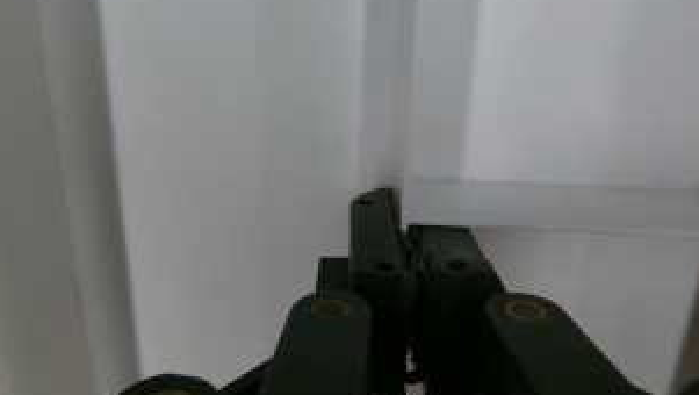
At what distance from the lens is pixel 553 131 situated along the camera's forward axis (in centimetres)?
12.7

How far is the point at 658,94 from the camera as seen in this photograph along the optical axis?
135 millimetres

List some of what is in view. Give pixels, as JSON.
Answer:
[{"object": "thin white divider wall", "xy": [609, 210]}]

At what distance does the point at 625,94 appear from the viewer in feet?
0.445

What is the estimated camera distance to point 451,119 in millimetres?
127

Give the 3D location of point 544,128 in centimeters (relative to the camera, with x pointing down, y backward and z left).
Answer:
(-1.7, -12.7, -4.9)

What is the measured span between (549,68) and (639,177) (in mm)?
41

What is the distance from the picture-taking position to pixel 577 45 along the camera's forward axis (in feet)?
0.395

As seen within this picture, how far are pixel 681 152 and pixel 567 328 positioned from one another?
9.2 centimetres

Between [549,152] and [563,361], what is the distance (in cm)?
7.9

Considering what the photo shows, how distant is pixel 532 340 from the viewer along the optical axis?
66mm

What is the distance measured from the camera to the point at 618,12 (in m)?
0.130

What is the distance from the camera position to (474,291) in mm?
79

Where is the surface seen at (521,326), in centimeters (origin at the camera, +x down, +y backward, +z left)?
(1.8, -6.8, -2.4)
